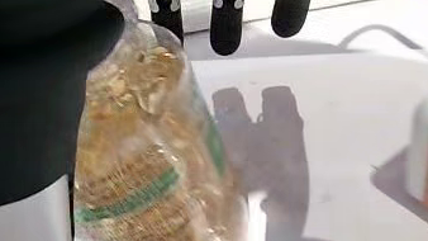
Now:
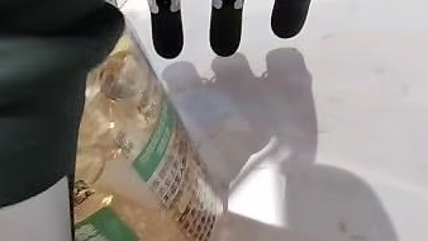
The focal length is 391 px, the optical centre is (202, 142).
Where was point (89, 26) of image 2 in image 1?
on the gripper
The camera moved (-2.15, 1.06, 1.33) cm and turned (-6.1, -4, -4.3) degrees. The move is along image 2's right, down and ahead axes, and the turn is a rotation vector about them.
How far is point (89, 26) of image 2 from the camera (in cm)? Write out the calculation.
Match in image 1: it moves with the camera, so can't triangulate
Depth by eye: about 5.2 cm
